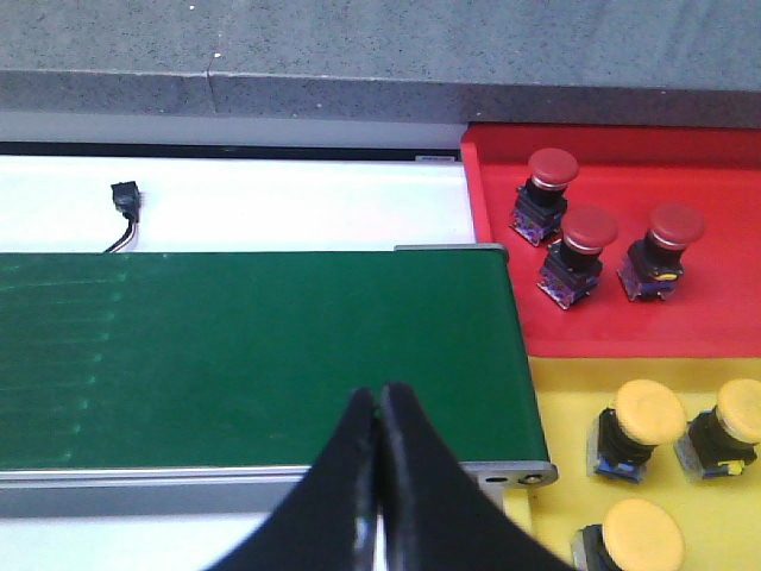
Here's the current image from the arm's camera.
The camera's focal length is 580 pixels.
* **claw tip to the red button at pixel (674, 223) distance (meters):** 0.360
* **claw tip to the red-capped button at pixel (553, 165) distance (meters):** 0.370
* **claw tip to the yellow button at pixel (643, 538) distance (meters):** 0.223
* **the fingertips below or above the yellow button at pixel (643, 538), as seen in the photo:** above
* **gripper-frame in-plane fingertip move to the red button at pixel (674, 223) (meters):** right by 0.200 / down by 0.040
